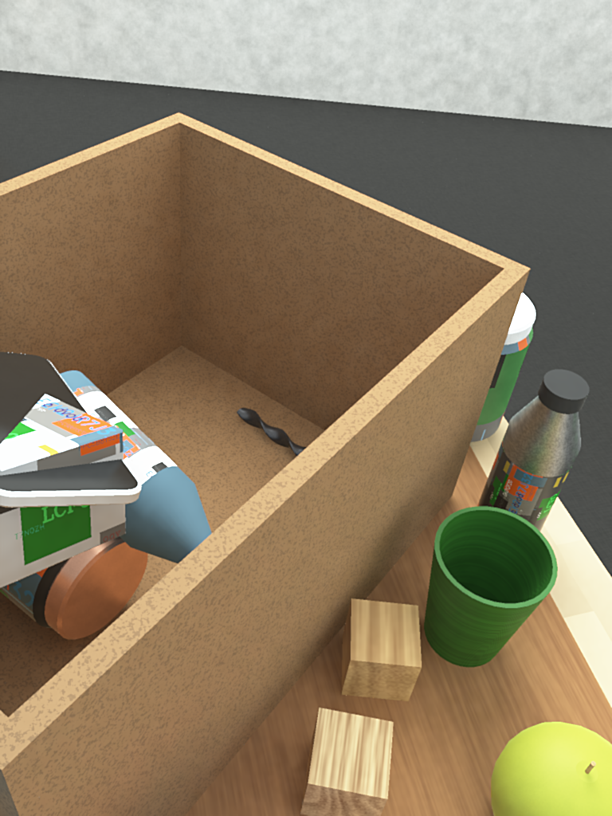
What distance is there between the cube at (347, 766) and the bottle at (538, 449)?
=> Approx. 23.6 centimeters.
If I'm looking through this camera, how far away is pixel (209, 340)?
=> Approx. 72.3 centimeters.
What's the depth to the cube at (347, 766)?
=> Approx. 44.1 centimeters.
What depth would a depth sensor at the camera report for pixel (397, 260)?
=> Approx. 54.8 centimeters.
How far do you reckon pixel (314, 685) is from the cup at (491, 572)?
=> Approx. 14.4 centimeters.
Which is more close to camera, pixel (202, 785) or the bottle at (538, 449)?
=> Pixel (202, 785).
Which is at less depth: pixel (314, 685) or pixel (154, 338)?
=> Pixel (314, 685).
Could you estimate how far the cup at (491, 572) is from the camera?
=> Approx. 55.4 centimeters.
